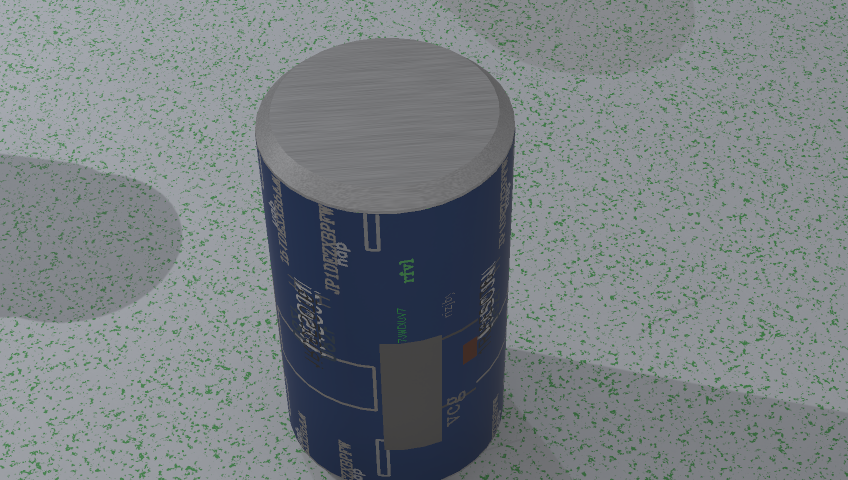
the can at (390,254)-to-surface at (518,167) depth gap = 6.8 inches.
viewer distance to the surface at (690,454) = 17.7 inches.
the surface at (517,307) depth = 19.4 inches.
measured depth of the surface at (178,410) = 18.3 inches.
